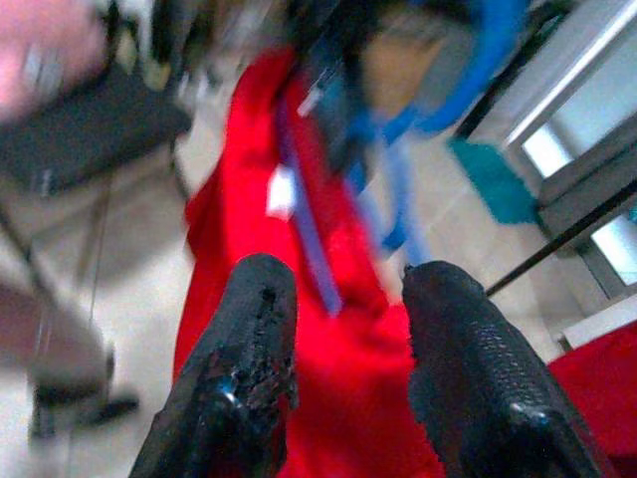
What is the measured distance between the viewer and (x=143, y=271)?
969mm

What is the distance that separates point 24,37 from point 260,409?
863 mm

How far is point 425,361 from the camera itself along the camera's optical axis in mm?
81

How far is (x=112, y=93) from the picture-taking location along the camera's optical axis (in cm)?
84.2

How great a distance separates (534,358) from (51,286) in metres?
1.038

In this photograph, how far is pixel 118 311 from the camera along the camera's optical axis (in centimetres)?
90.0

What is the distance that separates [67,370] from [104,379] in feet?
0.383

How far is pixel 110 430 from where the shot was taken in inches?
30.73

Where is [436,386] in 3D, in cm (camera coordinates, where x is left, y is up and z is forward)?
(-2.2, -2.8, 7.4)

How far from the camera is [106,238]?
989mm

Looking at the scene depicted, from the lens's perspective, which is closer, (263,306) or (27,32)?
(263,306)

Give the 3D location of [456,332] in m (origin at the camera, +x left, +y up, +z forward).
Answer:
(-0.025, -0.018, 0.073)

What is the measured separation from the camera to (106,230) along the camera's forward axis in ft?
3.286

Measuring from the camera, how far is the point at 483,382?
0.204 ft

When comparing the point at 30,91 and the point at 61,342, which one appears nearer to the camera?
the point at 61,342

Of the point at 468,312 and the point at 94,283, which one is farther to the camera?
the point at 94,283

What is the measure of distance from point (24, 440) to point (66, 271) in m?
0.343
